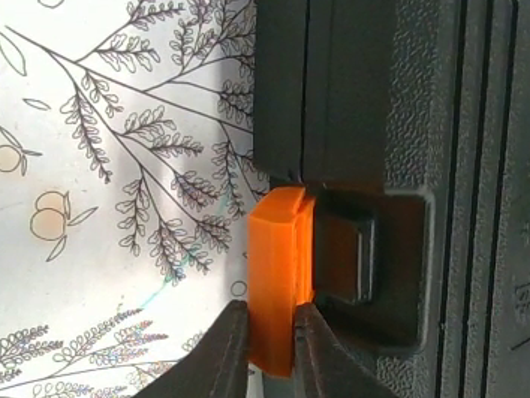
How long is the orange latch from one end to the other? About 46 mm
